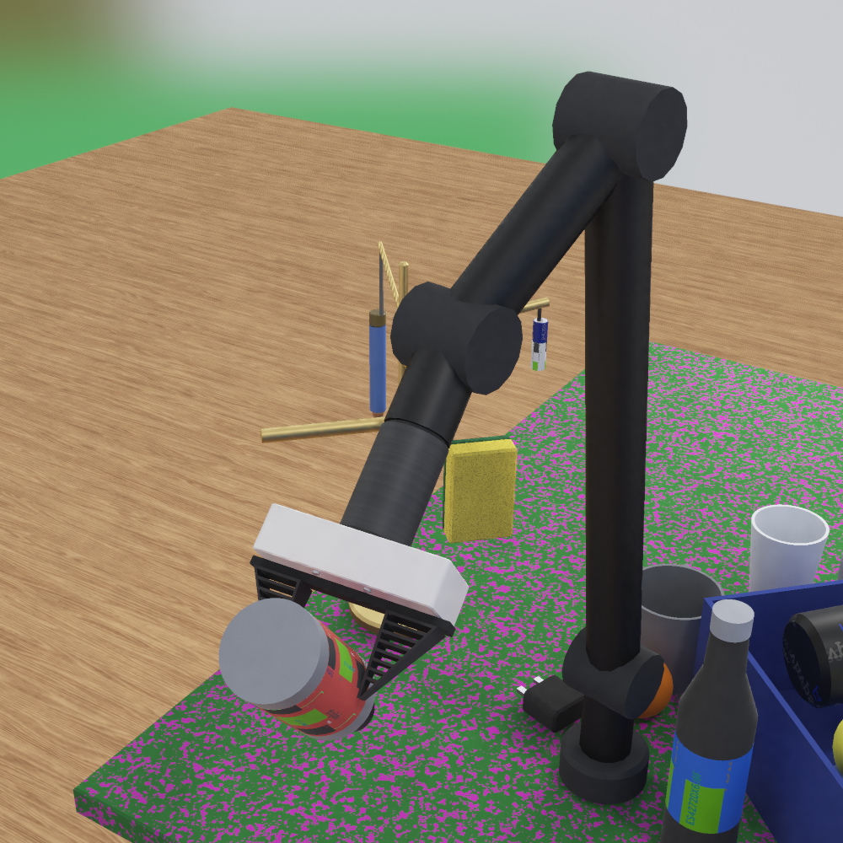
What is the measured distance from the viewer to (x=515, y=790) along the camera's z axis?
108.8 cm

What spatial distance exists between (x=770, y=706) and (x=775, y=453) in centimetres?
65.0

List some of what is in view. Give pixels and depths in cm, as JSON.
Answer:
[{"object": "battery", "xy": [539, 344], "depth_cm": 120.9}, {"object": "marker", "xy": [378, 362], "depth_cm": 129.0}]

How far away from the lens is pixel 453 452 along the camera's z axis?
40.52 inches

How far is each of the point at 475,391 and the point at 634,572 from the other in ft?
0.847

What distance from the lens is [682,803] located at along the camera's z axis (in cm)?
99.2

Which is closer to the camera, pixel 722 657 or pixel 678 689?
pixel 722 657

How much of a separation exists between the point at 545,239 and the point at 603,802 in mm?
523

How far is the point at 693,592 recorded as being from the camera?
124.5cm

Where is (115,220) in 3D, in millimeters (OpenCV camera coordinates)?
(-1247, -821, 5182)

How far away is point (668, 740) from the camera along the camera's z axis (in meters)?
1.145

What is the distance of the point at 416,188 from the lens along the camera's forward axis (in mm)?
5615

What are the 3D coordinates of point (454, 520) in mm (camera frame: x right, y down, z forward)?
(28, 82, 1054)

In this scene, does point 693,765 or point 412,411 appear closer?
point 412,411

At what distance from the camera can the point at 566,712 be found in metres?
1.149

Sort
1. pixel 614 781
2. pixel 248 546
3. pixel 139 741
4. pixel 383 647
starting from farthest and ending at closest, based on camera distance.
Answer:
pixel 248 546, pixel 139 741, pixel 614 781, pixel 383 647

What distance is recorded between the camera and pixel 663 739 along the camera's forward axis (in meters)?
1.146

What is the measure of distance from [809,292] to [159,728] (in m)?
3.854
